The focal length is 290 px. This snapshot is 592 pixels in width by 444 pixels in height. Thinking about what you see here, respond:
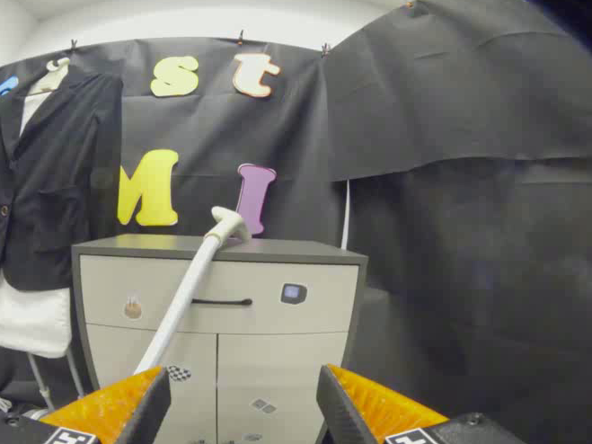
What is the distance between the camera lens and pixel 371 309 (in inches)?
36.68

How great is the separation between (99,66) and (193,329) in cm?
134.1

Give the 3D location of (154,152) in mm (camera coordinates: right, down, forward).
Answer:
(-505, -313, 955)

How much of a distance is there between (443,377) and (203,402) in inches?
25.23

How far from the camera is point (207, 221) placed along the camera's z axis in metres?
1.038

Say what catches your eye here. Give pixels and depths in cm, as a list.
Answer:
- white shirt (20, 316): 37.2 cm
- small cabinet (219, 361): 47.1 cm
- long white steamer wand (188, 294): 38.6 cm
- black jacket (44, 177): 44.6 cm

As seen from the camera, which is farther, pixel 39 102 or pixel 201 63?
pixel 201 63

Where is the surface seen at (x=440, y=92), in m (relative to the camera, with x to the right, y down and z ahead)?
(0.413, -0.421, 0.643)

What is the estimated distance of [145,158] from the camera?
0.943 m

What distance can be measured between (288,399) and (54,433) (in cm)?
59.1

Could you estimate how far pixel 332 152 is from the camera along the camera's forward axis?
1.106m

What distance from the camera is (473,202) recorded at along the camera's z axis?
63.1 centimetres

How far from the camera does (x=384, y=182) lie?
92.4cm

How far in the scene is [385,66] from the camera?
0.808 metres

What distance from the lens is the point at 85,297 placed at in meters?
0.393

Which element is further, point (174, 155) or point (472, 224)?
point (174, 155)

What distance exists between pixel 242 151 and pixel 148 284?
30.73 inches
